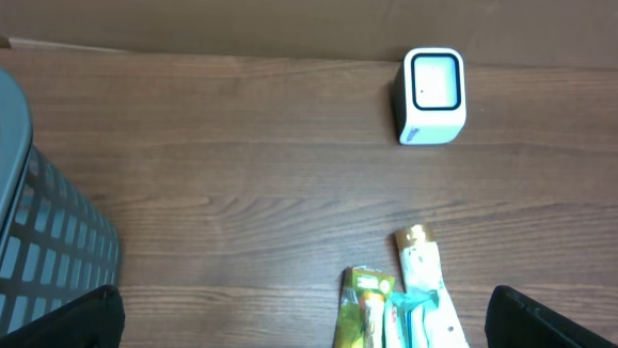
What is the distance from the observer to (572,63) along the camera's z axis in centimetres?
62.5

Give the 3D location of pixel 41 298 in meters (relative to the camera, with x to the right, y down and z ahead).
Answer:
(-0.207, 0.096, 0.257)

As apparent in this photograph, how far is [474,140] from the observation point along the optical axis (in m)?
0.562

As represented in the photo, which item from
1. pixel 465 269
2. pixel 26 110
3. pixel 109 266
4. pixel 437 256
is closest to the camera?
pixel 26 110

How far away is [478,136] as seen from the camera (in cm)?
56.6

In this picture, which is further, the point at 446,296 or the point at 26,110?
the point at 446,296

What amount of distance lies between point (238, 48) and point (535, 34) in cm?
48.4

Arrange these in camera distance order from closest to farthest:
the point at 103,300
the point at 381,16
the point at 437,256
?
the point at 103,300
the point at 437,256
the point at 381,16

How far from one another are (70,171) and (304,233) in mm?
349

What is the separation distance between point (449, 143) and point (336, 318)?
0.321 metres

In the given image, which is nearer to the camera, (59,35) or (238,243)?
(238,243)

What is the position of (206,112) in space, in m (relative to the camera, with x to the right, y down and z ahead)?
(-0.161, -0.096, 0.542)

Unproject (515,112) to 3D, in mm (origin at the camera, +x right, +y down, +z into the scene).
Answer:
(345, -103, 589)

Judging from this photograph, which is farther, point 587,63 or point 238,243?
point 587,63

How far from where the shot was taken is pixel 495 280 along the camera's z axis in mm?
477

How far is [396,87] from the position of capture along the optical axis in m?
0.554

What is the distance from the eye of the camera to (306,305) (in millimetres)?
444

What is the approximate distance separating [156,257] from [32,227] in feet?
0.724

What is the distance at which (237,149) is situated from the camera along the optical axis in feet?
1.712

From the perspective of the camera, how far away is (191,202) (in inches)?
19.09

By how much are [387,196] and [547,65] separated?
403 mm

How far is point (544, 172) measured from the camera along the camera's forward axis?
54.9 cm

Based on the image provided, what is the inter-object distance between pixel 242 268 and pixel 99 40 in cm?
46.0
